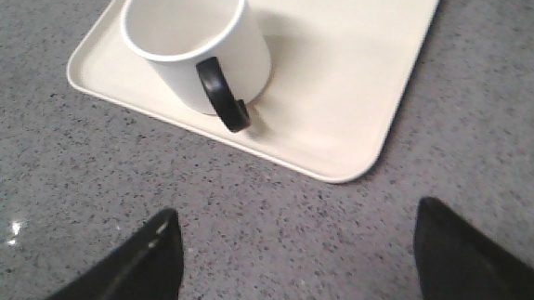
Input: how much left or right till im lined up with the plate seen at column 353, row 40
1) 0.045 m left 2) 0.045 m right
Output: 2
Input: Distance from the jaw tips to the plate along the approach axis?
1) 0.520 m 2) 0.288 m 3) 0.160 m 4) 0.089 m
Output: 2
